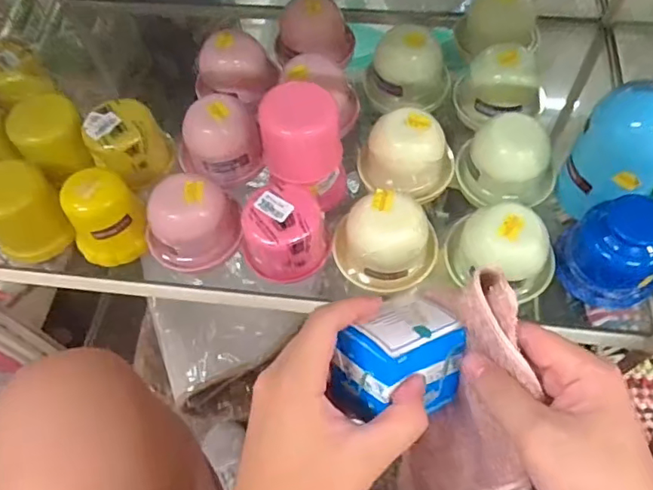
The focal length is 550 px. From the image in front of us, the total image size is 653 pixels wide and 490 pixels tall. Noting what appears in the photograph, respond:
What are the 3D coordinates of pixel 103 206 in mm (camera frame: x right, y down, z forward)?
(-206, -36, 504)

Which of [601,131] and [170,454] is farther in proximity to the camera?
[601,131]

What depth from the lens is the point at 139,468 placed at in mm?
359

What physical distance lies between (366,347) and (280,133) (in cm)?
22.3

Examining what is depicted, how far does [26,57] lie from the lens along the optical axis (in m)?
0.586

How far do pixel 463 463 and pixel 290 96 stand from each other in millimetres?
316

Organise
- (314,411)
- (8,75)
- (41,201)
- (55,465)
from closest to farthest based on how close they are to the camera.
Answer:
1. (314,411)
2. (55,465)
3. (41,201)
4. (8,75)

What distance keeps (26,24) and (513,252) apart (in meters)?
0.901

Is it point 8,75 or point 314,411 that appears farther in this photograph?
point 8,75

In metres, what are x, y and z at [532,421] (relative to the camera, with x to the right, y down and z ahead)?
(0.110, 0.094, 0.290)

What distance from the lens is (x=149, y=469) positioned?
363mm

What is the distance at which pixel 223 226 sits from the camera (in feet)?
1.653

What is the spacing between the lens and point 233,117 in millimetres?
529

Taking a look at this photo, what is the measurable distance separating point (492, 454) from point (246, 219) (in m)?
0.261

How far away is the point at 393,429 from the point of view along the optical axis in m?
0.308

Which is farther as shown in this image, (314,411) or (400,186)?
(400,186)

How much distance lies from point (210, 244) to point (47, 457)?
22.6 centimetres

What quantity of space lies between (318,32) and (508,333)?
0.412m

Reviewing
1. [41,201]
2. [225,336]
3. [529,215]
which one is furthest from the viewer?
[225,336]

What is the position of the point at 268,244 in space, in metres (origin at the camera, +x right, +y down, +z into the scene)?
(-0.049, 0.000, 0.462)

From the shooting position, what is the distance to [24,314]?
2.569 ft

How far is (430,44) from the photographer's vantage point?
55.6 cm

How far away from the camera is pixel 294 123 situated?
471 millimetres
